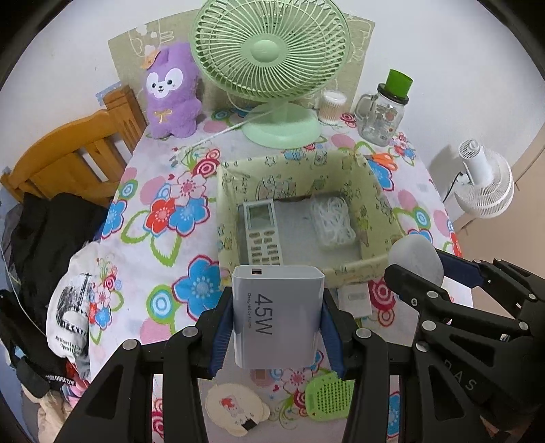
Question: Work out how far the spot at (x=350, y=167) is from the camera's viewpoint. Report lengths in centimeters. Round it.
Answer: 27 centimeters from the camera.

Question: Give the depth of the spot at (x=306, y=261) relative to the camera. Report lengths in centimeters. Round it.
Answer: Somewhere near 28 centimeters.

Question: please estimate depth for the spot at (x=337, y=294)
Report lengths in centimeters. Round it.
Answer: I'd estimate 27 centimeters.

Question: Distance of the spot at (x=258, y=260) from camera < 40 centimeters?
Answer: yes

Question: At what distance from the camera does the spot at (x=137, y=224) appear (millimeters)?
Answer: Around 309 millimeters.

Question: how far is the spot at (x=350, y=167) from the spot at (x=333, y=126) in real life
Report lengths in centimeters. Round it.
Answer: Around 24 centimeters.

